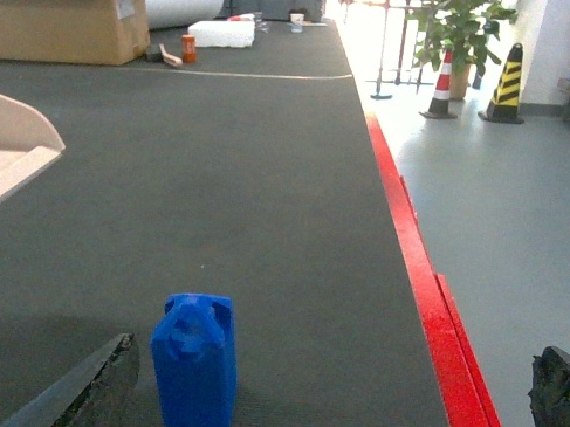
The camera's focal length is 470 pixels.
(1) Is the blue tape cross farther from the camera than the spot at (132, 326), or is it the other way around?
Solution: not found
(2) Which has the larger depth value, the small blue plastic block or the spot at (400, 345)?
Solution: the spot at (400, 345)
(3) Is the spot at (138, 151) or the spot at (242, 309) the nearer one?
Solution: the spot at (242, 309)
